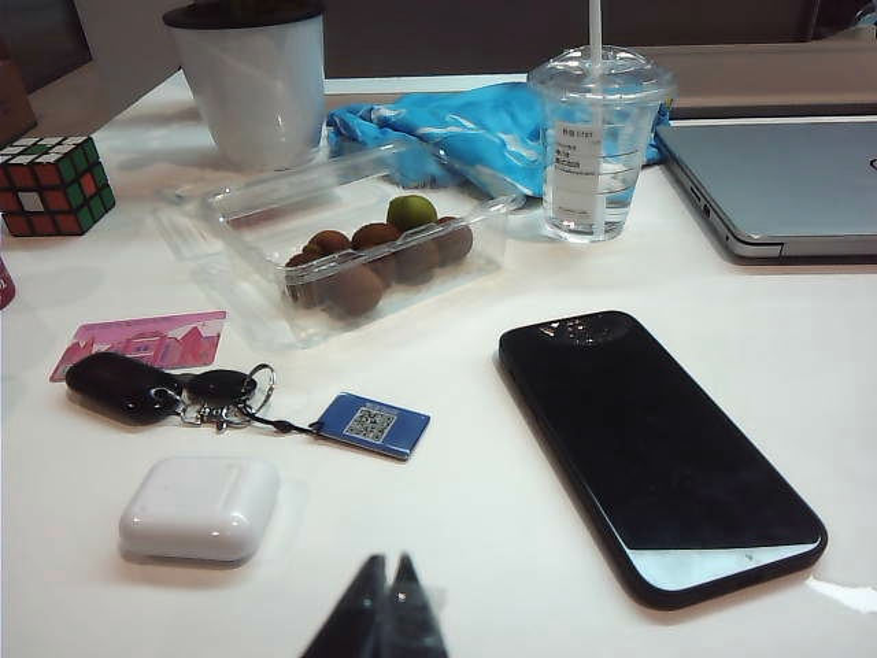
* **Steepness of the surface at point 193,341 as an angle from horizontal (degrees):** 1 degree
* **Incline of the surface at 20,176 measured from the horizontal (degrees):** 87 degrees
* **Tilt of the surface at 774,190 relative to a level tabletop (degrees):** 1 degree
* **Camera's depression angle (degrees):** 35 degrees
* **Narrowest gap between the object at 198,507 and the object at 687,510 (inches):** 5 in
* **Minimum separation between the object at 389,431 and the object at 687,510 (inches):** 2 in
